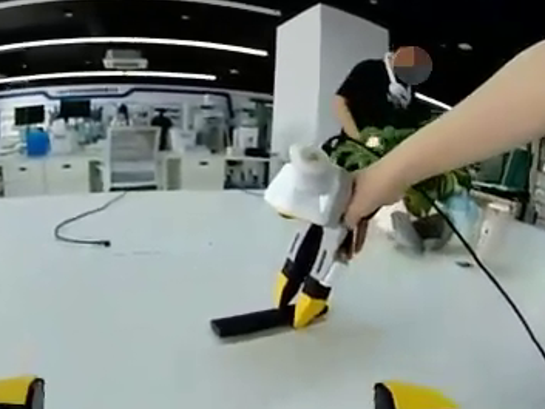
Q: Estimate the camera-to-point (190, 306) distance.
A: about 39.8 cm
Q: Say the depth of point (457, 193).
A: about 72.3 cm
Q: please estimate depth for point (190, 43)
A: about 471.1 cm
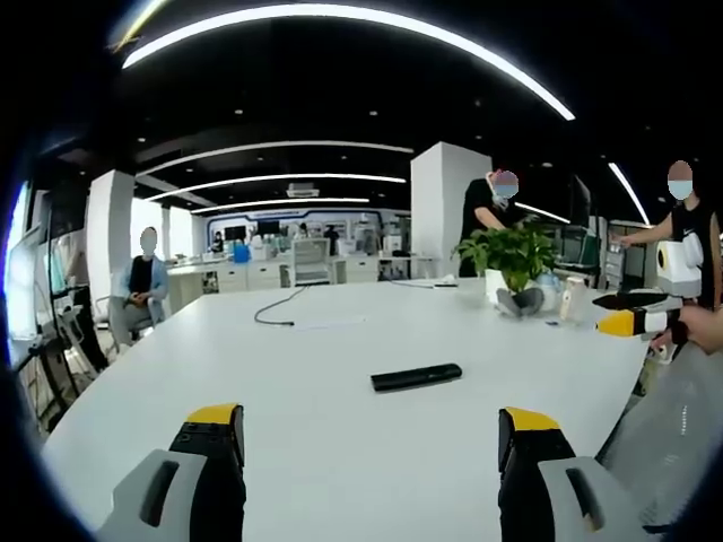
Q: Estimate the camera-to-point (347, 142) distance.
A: about 310.6 cm
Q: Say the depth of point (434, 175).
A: about 311.2 cm
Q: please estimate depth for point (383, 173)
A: about 480.4 cm
